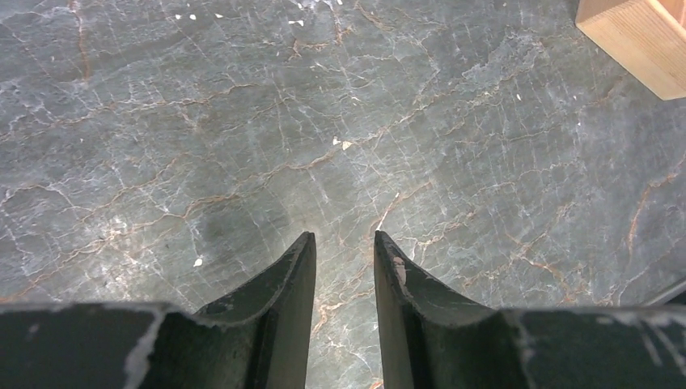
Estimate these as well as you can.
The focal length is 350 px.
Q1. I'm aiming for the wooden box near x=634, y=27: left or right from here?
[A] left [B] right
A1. [B]

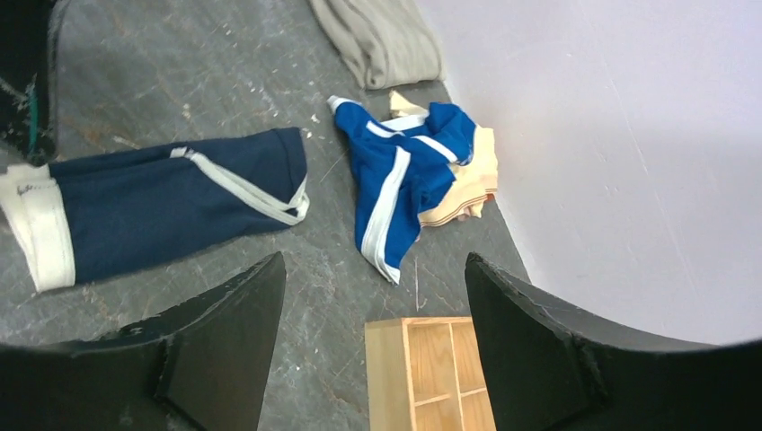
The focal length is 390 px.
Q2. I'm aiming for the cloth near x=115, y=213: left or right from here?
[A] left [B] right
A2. [A]

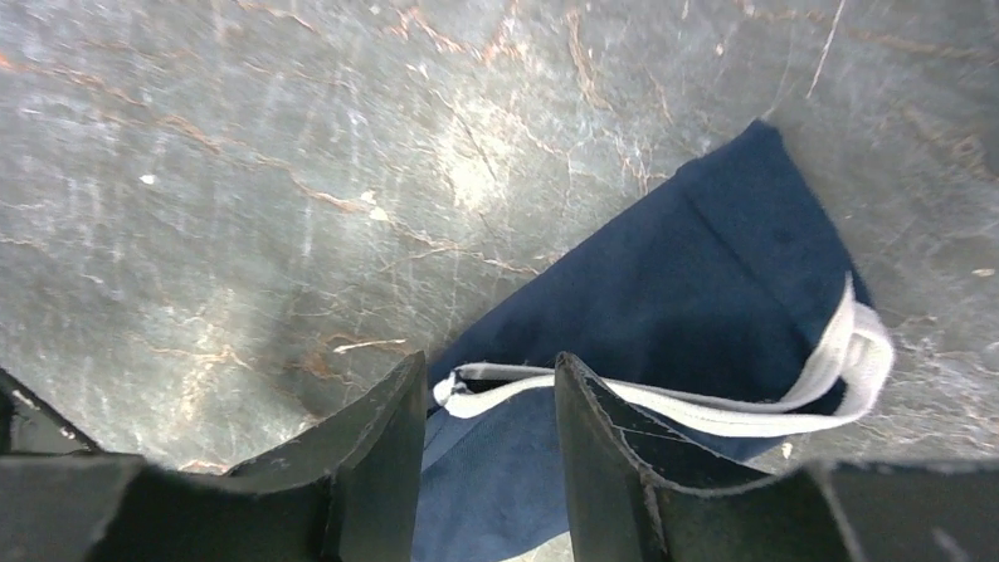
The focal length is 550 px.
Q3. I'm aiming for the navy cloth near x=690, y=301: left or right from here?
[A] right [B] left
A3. [A]

